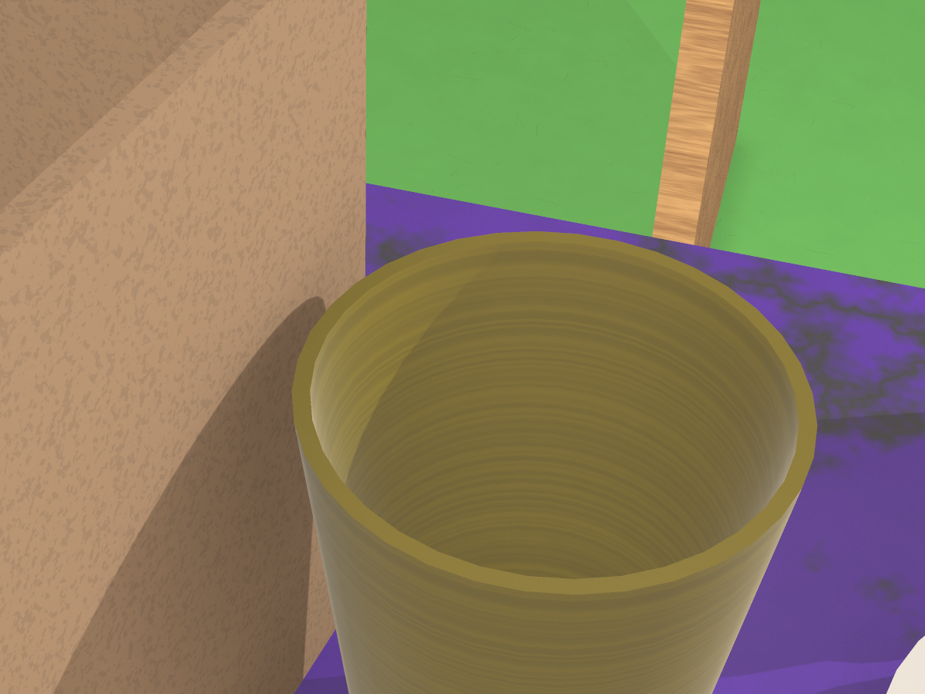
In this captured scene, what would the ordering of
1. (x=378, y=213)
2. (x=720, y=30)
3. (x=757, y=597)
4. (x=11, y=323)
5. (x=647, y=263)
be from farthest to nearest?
(x=720, y=30) > (x=378, y=213) > (x=757, y=597) > (x=647, y=263) > (x=11, y=323)

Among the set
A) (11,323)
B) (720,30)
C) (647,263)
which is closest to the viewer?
(11,323)

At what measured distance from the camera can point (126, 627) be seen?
0.919 ft

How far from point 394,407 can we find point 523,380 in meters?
0.027

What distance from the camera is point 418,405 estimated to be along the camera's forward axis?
327mm

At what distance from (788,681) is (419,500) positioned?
0.328 feet

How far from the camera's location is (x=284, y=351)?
30.8cm

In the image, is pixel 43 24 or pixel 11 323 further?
pixel 43 24

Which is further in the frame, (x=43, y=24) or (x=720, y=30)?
(x=720, y=30)

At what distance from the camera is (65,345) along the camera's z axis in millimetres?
234

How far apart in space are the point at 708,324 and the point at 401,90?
6.439 ft

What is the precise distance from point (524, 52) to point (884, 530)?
1.959 metres

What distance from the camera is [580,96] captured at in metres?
2.248

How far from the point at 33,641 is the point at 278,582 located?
0.309 feet

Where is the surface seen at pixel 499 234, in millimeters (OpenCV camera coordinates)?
(7, -21, 316)

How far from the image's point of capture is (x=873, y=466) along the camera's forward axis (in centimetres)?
43.1

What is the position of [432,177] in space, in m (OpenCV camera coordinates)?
(-0.037, -0.207, 2.100)

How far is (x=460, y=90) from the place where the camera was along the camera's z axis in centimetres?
224.6

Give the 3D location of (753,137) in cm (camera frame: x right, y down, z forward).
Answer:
(37.2, -26.8, 219.3)

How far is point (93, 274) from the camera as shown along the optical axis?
23.5cm

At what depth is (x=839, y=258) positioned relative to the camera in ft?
6.604

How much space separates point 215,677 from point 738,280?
8.60 inches

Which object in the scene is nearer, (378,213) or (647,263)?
(647,263)
